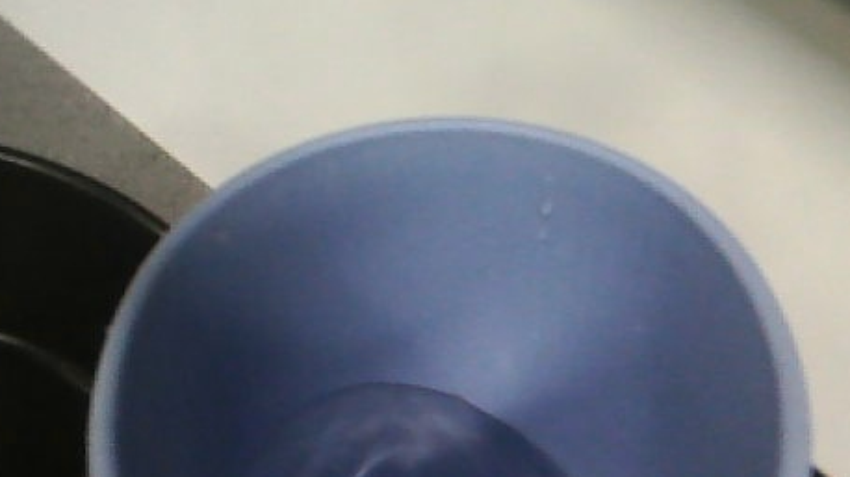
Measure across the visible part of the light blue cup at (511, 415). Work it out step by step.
Physical size ≈ 7.8 cm
Opposite edges: (90, 415), (808, 415)
Apparent size = 808 - 90 = 718 px
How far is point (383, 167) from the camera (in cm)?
12.1
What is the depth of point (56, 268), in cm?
31.0
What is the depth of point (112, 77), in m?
0.482
